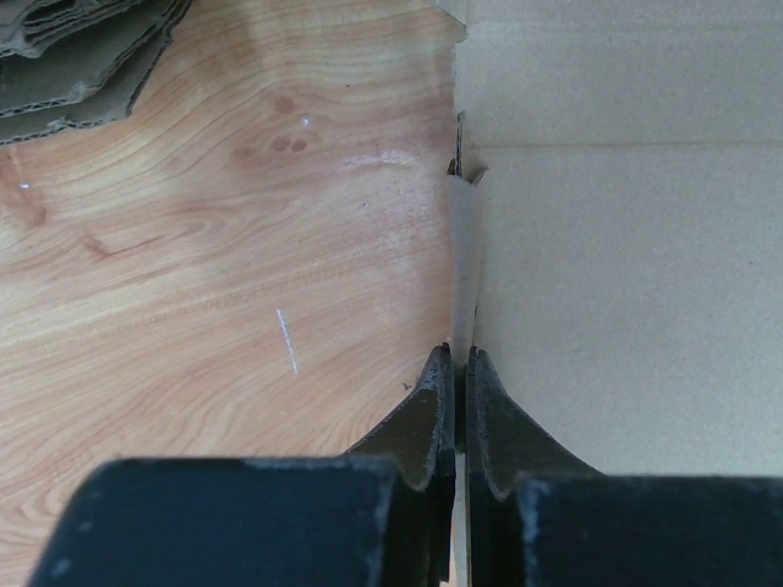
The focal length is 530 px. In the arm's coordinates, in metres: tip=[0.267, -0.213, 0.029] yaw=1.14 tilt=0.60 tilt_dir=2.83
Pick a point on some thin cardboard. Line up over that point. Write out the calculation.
Thin cardboard: at (12, 86)
Spot straight below the gripper: (465, 343)
Error right in the picture ≈ -0.081 m
Error up in the picture ≈ 0.068 m
Picture right, in the arm's axes = (cos(yaw), sin(yaw)) = (cos(1.14), sin(1.14)) = (0.418, 0.909)
Picture up, in the arm's axes = (-sin(yaw), cos(yaw)) = (-0.909, 0.418)
Move = error right × picture right + error up × picture up = -0.081 × (0.418, 0.909) + 0.068 × (-0.909, 0.418) = (-0.096, -0.045) m
New position = tip + move = (0.267, -0.213) + (-0.096, -0.045) = (0.171, -0.258) m
Length of the move = √((-0.096)² + (-0.045)²) = 0.106 m
Lined up before the move (within 0.02 m)? 0.106 ≥ 0.02, so no
